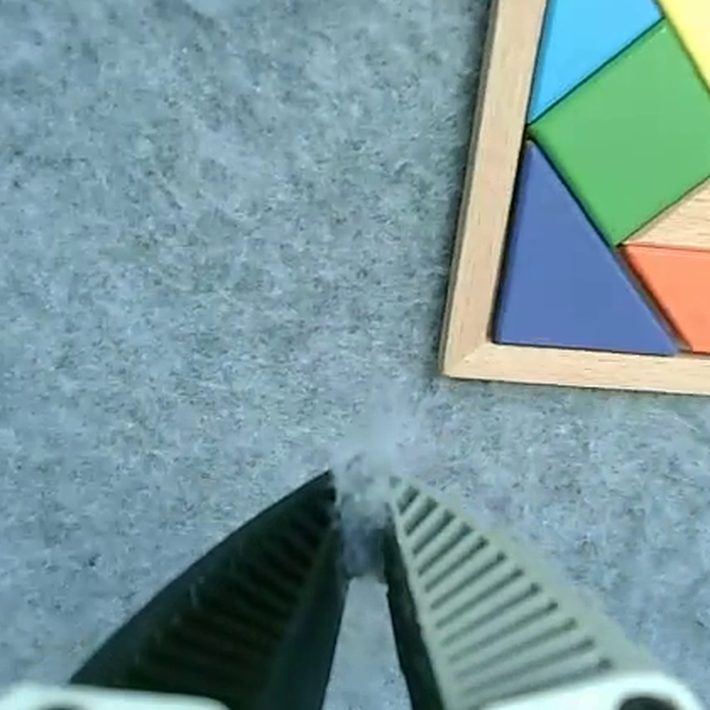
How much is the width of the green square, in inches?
Approximately 1.4 inches.

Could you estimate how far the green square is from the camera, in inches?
The green square sits about 6.7 inches away.

